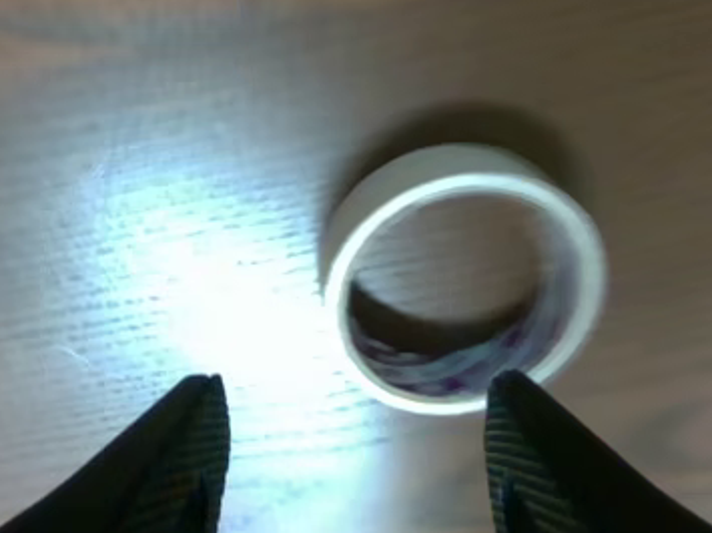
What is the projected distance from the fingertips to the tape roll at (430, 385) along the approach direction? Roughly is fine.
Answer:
I'd say 11 cm.
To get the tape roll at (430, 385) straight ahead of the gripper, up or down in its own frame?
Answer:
The gripper should go down.
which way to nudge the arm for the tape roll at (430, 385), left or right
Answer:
For the tape roll at (430, 385), it's right.
